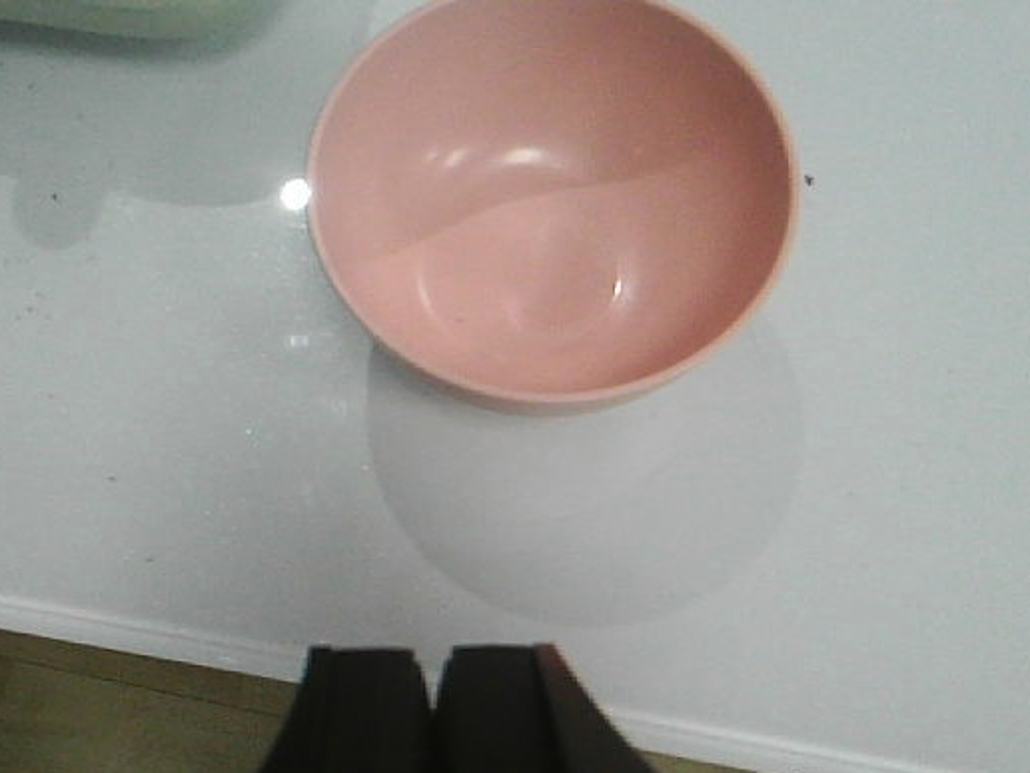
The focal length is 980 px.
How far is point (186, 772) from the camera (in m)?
1.01
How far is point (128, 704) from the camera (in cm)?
103.5
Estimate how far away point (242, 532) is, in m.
0.30
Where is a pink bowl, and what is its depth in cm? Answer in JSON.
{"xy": [555, 198], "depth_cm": 32.8}
